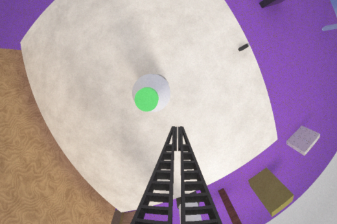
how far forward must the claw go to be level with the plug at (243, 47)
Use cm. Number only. 26.3
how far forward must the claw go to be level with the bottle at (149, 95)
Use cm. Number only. 3.9
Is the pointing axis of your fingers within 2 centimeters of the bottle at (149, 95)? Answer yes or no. no
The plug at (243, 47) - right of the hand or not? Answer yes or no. yes
